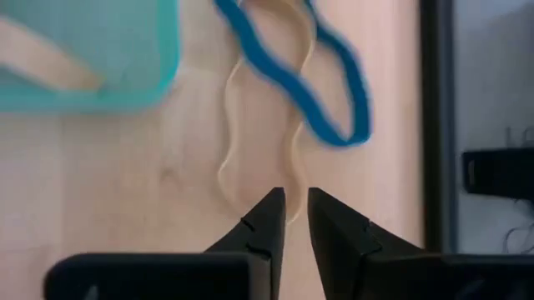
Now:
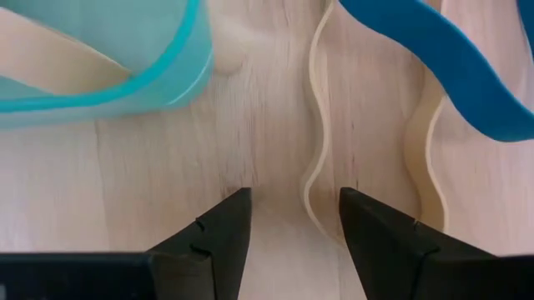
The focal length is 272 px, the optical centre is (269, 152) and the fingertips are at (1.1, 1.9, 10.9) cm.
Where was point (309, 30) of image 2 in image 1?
[227, 71]
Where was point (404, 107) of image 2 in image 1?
[284, 128]
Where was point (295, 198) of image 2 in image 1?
[211, 176]
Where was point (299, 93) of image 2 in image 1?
[218, 110]
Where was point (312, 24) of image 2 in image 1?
[229, 67]
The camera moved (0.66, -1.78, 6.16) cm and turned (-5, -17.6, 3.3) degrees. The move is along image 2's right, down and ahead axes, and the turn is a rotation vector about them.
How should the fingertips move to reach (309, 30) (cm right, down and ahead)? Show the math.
In image 1: (227, 71)
Lens distortion: small
Without the rotation = (227, 71) rotated by (5, 17.6, -3.3) degrees = (306, 45)
Disparity in y = 45 - 30 = 15 px
Pixels from centre = 45 - 152 = -107 px
Depth = (focal length * move down - pixels from centre * move ahead) / disparity = (272 * (-1.78) - (-107) * 6.16) / 15 = (-484.16 - (-659.12)) / 15 = 174.96 / 15 = 11.7 cm
Right of the camera = (x - centre x) * depth / focal length = (309 - 269) * 11.7 / 272 = 1.7 cm
Down from the camera = (y - centre y) * depth / focal length = (30 - 152) * 11.7 / 272 = -5.2 cm
From the fingertips = (right, down, depth) - fingertips = (1.7, -5.2, 11.7) - (1.1, 1.9, 10.9) = (0.6, -7.1, 0.8) cm
Between the fingers? no
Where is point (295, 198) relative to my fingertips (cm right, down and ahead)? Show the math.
In image 1: (211, 176)
Lens distortion: small
Without the rotation = (211, 176) rotated by (5, 17.6, -3.3) degrees = (296, 153)
Disparity in y = 153 - 198 = -45 px
Pixels from centre = 153 - 152 = 1 px
Depth = (focal length * move down - pixels from centre * move ahead) / disparity = (272 * (-1.78) - 1 * 6.16) / (-45) = (-484.16 - 6.16) / (-45) = -490.32 / (-45) = 10.9 cm
Right of the camera = (x - centre x) * depth / focal length = (295 - 269) * 10.9 / 272 = 1.0 cm
Down from the camera = (y - centre y) * depth / focal length = (198 - 152) * 10.9 / 272 = 1.8 cm
From the fingertips = (right, down, depth) - fingertips = (1.0, 1.8, 10.9) - (1.1, 1.9, 10.9) = (-0.1, -0.1, 0.0) cm
Between the fingers? yes
